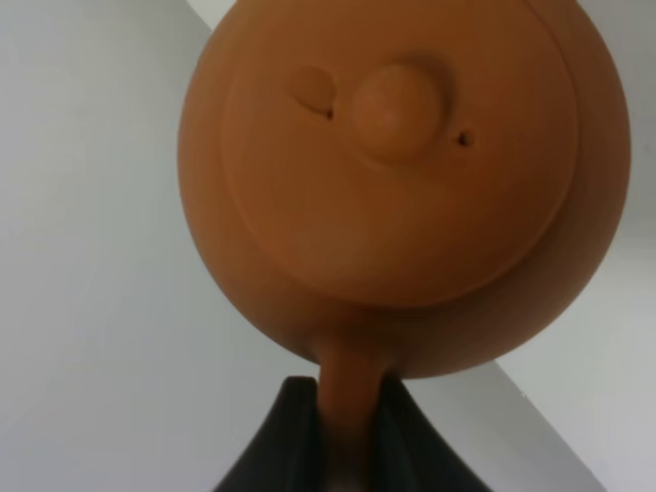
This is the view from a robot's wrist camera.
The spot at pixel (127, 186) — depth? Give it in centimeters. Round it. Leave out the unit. 44
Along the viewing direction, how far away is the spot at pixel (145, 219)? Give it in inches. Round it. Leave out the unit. 17
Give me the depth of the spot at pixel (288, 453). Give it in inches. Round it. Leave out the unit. 4
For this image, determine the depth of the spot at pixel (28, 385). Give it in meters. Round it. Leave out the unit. 0.40
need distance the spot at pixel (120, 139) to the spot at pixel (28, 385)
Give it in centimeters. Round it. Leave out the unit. 17
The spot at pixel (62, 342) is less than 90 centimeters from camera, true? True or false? true
